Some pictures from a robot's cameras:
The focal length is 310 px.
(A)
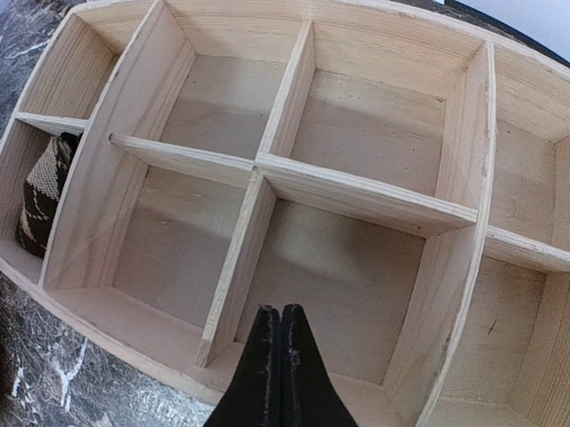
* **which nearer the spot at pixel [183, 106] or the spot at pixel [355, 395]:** the spot at pixel [355, 395]
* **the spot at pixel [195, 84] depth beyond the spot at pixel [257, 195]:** 59 millimetres
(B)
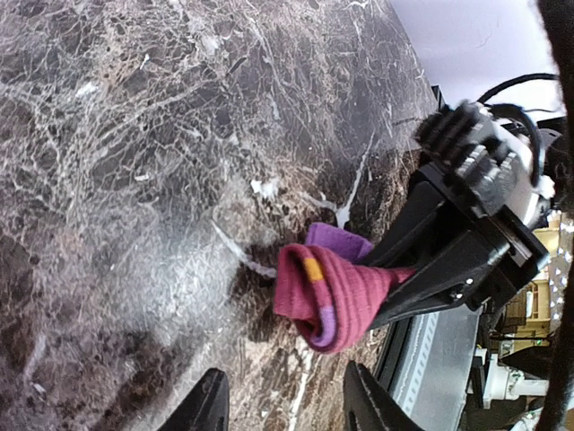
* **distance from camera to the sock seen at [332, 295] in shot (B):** 123 millimetres
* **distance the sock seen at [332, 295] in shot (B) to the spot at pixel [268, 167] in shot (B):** 71 millimetres
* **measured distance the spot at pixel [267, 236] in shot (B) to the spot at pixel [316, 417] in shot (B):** 119 millimetres
